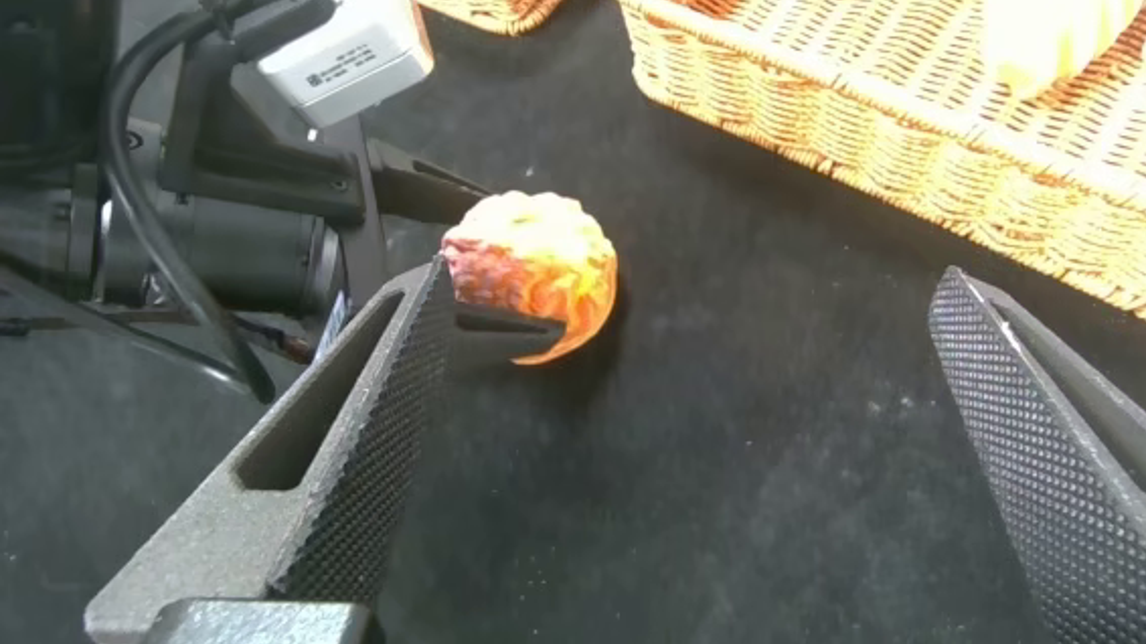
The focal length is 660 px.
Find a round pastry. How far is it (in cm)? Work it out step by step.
Position in the image: (529, 252)
Edge pixels: (477, 204), (594, 333)
Size in pixels = sqrt((594 - 477)^2 + (333 - 204)^2) = 174 px
Real size: about 7.4 cm
Depth = focal length * real size / size in pixels = 660 * 7.4 / 174 = 28.1 cm
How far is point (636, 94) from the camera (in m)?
0.36
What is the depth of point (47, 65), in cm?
16.2
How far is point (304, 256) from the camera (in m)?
0.21
